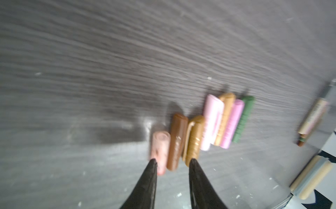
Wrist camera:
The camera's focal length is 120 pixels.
Only counting the approach direction, the translucent peach cap at (159, 150) is forward of the fingertip plane by 1 cm.
To aim the arm at the translucent peach cap at (159, 150), jog it 1 cm left and 1 cm up.
